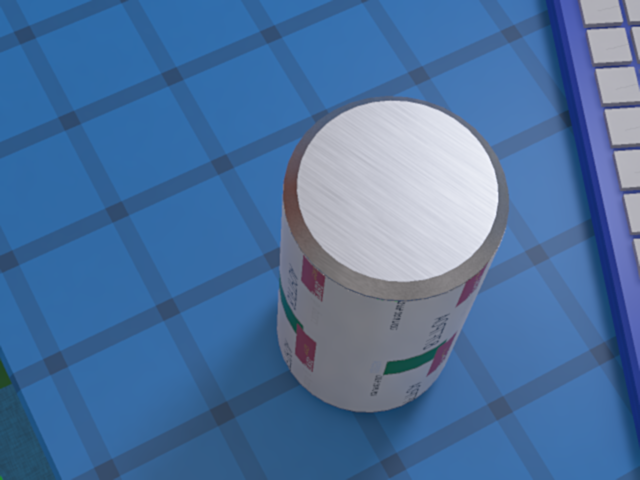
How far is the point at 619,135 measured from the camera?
1.565 feet

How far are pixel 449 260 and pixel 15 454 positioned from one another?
1003 millimetres

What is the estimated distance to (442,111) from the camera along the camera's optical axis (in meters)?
0.36

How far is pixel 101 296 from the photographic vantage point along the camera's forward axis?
18.01 inches

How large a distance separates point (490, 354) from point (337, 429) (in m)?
0.07

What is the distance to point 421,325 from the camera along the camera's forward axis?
0.36 m

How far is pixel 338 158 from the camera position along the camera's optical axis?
34.8 cm

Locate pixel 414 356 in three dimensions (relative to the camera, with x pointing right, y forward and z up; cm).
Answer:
(3.0, 38.6, -3.7)

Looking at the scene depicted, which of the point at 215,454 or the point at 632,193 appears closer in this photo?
the point at 215,454

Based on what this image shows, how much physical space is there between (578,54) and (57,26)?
218mm

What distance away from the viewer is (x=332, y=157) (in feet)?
1.14

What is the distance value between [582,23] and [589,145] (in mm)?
58

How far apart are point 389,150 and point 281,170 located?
137mm

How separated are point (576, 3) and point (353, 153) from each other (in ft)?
0.65

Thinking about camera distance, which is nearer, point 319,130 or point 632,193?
point 319,130

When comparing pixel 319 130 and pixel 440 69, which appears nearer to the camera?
pixel 319 130

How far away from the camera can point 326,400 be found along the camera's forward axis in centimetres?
43.7

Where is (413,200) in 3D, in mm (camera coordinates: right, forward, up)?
(27, 344, 11)

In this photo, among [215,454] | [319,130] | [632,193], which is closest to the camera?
[319,130]

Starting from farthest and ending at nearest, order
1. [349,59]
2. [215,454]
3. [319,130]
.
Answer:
[349,59] → [215,454] → [319,130]

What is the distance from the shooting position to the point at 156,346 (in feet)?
1.48

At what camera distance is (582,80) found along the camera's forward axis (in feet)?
1.61

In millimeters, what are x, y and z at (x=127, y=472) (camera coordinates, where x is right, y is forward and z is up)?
(-69, 431, -83)
